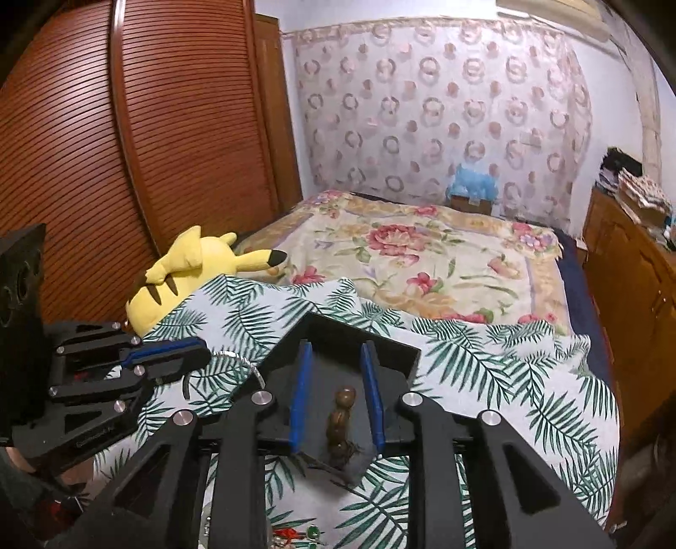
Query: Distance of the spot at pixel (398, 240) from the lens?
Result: As far as I can tell, the spot at pixel (398, 240) is 41.5 inches from the camera.
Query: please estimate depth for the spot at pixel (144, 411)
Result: Looking through the camera, the spot at pixel (144, 411) is about 9.5 inches away.
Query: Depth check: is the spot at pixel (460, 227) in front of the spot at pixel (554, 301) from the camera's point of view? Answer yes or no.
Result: No
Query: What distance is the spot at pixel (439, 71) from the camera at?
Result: Measured from the camera, the spot at pixel (439, 71) is 49.0 inches away.
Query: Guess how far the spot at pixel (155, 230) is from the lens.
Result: The spot at pixel (155, 230) sits 30.9 inches from the camera.
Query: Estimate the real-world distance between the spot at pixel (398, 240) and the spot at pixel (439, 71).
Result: The 3D distance between the spot at pixel (398, 240) and the spot at pixel (439, 71) comes to 54.7 inches.
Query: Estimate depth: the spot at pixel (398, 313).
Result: Seen from the camera, the spot at pixel (398, 313) lies at a depth of 25.2 inches.
